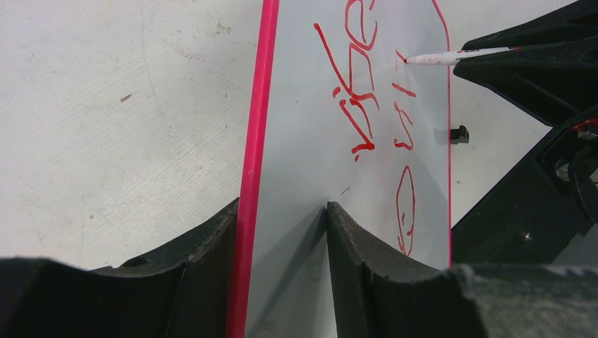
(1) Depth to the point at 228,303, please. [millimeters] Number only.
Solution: 111
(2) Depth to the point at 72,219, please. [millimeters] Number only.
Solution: 289
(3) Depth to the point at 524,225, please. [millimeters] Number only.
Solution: 389
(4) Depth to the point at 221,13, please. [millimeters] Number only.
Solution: 330
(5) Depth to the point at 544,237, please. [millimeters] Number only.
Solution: 394
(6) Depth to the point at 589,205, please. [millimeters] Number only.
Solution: 407
